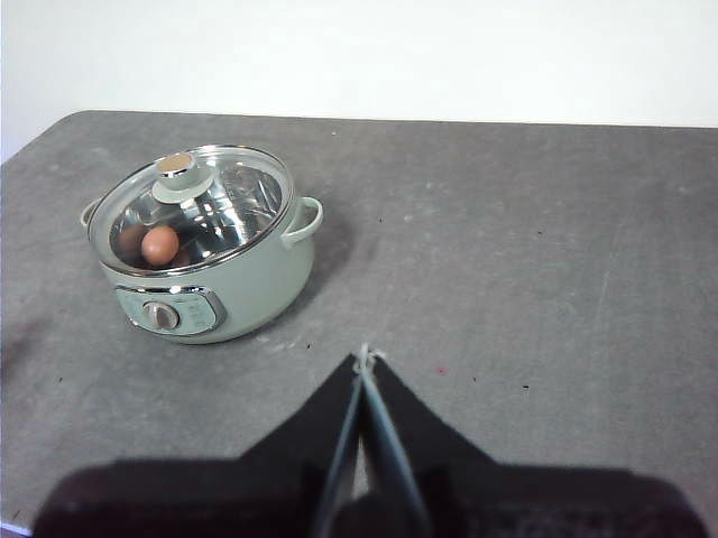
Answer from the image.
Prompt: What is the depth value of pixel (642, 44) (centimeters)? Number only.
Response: 74.3

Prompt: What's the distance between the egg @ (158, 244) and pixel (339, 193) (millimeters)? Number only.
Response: 282

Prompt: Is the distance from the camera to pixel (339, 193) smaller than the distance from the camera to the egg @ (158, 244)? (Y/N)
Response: N

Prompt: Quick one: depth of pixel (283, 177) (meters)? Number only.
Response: 0.598

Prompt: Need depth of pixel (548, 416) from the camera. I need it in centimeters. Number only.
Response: 50.1

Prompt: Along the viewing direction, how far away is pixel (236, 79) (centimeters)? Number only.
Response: 96.0

